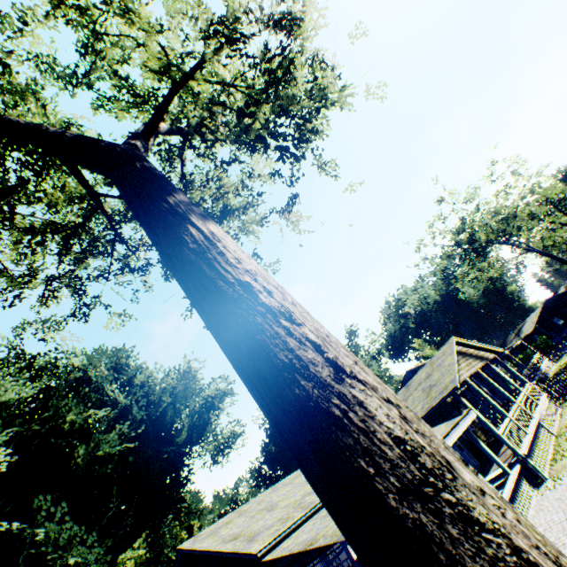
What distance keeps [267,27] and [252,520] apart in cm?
1655

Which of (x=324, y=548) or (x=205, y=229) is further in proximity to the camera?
(x=324, y=548)

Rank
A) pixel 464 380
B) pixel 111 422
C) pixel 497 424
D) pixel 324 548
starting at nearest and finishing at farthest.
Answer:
pixel 324 548 < pixel 464 380 < pixel 497 424 < pixel 111 422

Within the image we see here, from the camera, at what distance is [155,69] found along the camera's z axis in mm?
5078

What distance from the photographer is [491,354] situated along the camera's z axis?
21.0m

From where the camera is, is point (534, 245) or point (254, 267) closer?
point (254, 267)

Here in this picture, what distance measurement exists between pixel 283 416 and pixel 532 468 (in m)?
16.7

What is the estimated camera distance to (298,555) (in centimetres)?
748

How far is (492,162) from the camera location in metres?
33.7

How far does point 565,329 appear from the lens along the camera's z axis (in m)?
52.5

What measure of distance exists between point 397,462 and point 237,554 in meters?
11.8

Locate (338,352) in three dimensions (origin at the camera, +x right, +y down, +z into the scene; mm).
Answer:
(269, 333, 1376)

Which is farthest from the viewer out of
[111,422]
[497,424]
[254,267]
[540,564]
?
[111,422]

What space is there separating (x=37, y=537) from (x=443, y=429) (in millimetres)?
31494

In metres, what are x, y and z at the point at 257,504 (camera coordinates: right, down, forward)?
(-1.30, 10.98, 14.09)

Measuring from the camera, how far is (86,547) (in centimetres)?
2288

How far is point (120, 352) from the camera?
36469 mm

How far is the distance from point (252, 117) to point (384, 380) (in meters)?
51.3

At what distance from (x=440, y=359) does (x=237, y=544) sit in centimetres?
1464

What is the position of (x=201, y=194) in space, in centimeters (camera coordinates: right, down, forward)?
(-393, -427, 1359)

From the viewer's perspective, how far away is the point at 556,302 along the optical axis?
53438 millimetres

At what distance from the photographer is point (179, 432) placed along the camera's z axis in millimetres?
38062

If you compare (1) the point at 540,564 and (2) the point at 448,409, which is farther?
(2) the point at 448,409
